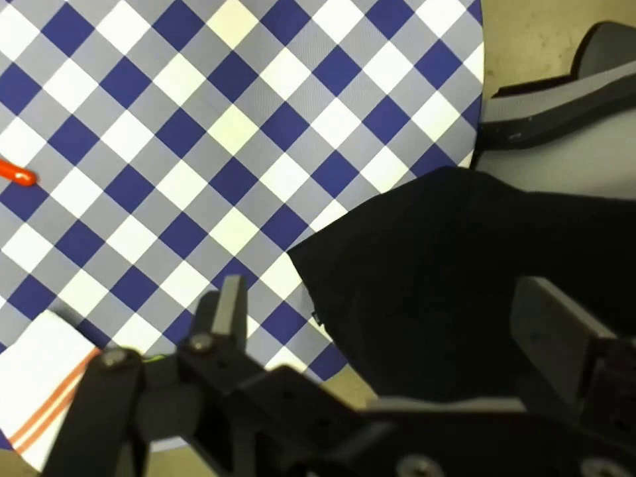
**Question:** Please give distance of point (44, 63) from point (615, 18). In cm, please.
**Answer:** 144.8 centimeters

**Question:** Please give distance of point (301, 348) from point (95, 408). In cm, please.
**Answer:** 52.3 centimeters

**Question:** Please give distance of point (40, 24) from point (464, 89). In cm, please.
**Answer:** 48.0 centimeters

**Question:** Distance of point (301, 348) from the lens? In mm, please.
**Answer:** 602 millimeters

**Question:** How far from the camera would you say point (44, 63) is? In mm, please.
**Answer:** 514 millimeters

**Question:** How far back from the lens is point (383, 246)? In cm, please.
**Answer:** 47.5 centimeters

